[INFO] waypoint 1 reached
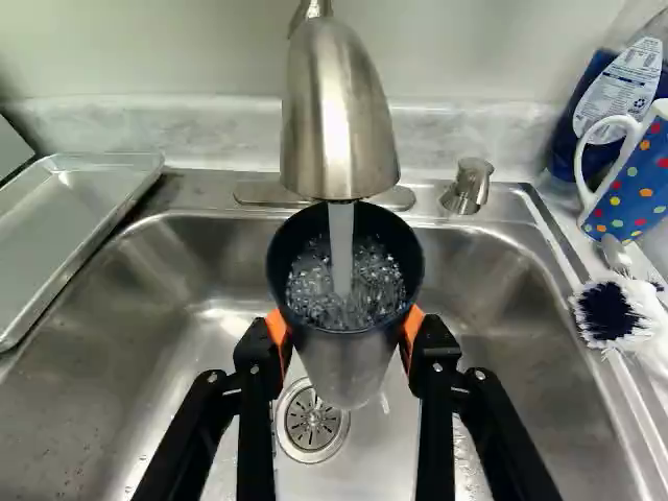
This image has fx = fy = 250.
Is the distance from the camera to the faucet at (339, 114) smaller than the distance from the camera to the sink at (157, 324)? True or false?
true

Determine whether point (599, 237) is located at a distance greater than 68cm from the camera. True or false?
false

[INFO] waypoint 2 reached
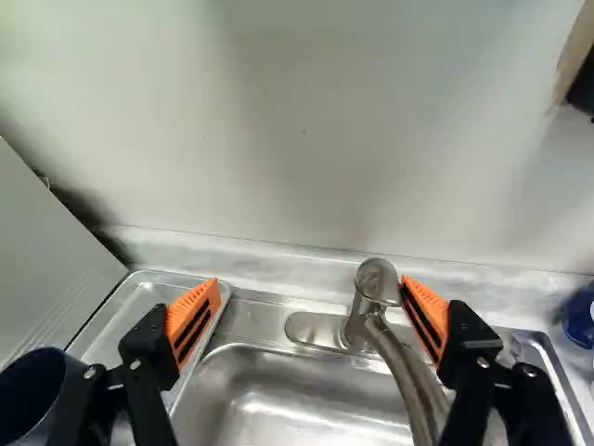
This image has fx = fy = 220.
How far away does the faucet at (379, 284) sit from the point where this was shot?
25.2cm

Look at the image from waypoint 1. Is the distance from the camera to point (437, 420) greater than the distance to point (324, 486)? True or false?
false

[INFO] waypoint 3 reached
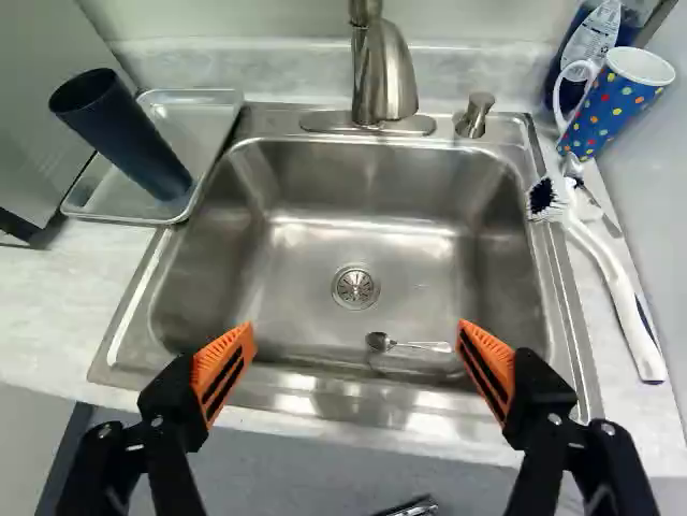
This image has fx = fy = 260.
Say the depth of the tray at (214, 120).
51.7cm

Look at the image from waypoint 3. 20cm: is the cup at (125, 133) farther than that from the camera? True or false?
true

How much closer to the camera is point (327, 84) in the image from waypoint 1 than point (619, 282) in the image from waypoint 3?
22.5cm

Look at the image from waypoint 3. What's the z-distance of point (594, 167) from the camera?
43.5cm

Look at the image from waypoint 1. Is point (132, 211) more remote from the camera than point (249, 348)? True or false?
true

